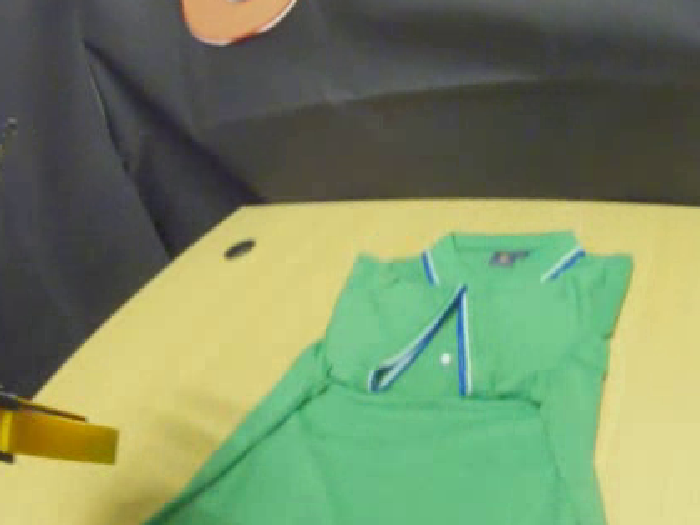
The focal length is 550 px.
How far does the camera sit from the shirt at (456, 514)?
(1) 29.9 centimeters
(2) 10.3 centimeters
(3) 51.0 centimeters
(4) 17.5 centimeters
1
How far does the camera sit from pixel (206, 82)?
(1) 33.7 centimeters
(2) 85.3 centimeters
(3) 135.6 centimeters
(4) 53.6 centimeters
2
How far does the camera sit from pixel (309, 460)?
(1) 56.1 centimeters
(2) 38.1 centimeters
2
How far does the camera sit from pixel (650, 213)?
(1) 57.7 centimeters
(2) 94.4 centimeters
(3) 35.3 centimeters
1
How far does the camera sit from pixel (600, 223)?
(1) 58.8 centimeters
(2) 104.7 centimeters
1
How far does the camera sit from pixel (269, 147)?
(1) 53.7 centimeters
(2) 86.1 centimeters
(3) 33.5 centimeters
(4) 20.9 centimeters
2
